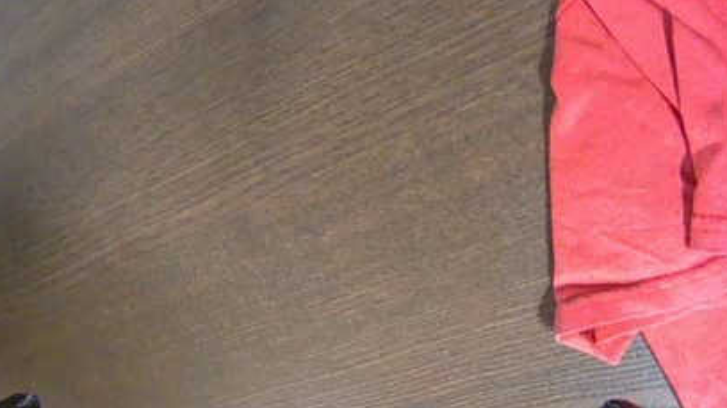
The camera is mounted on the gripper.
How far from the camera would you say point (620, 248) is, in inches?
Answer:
10 inches.
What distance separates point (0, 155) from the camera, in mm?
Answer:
368 millimeters.
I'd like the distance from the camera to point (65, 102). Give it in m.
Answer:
0.35 meters.
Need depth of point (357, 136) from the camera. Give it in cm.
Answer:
30 centimeters.
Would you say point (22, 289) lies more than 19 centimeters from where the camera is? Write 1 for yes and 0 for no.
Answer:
1
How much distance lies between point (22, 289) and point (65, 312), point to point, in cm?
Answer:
4 centimeters.
